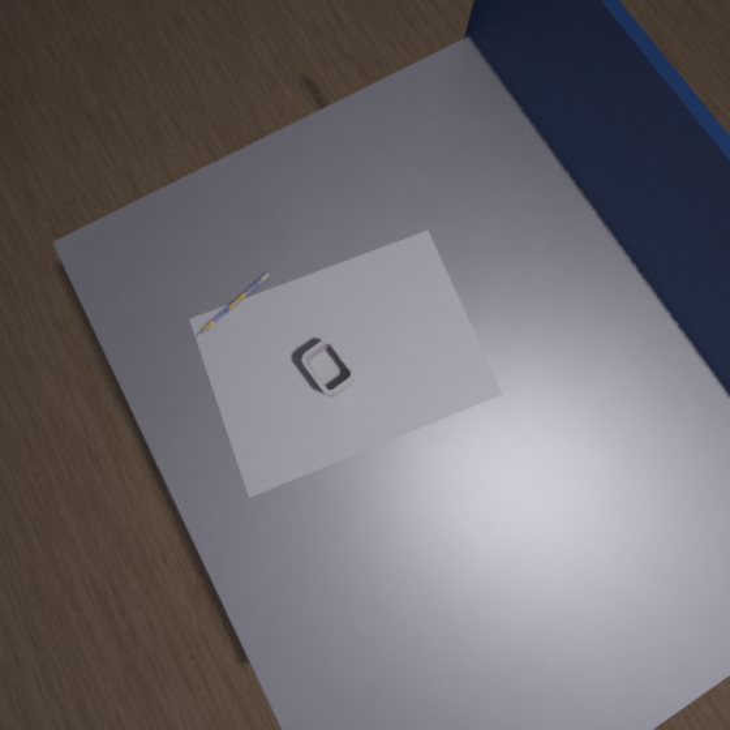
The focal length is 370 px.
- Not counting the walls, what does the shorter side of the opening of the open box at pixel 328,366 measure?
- About 4.1 cm.
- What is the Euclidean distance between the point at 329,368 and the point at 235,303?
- About 18.0 cm.
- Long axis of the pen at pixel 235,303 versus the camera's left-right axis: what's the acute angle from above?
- About 44 degrees.
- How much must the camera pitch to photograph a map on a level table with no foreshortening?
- About 9 degrees.
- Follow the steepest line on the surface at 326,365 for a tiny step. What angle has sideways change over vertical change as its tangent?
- About 90 degrees.
